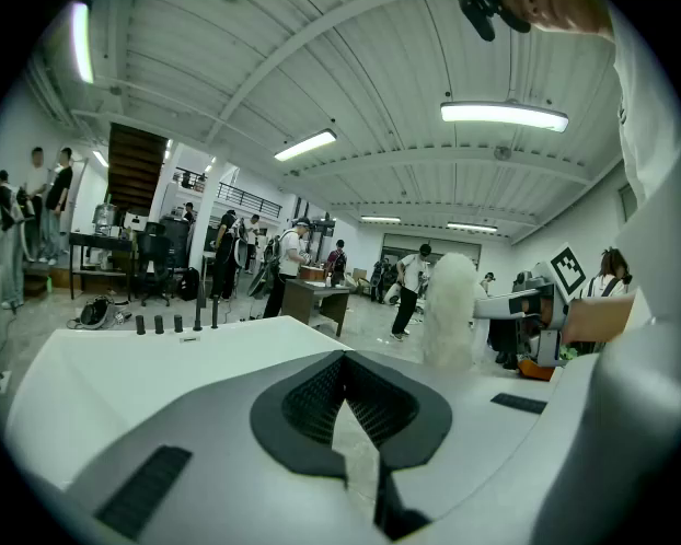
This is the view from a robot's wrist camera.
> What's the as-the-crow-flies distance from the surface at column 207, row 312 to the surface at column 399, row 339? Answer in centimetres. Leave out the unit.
313.4
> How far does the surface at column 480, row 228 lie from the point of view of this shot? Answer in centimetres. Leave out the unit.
312.2
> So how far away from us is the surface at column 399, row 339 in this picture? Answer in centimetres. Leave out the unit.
269.0
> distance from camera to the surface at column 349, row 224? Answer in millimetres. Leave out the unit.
5167
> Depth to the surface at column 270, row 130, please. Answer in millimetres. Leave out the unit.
2063
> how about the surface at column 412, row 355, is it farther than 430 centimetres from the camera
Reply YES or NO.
NO
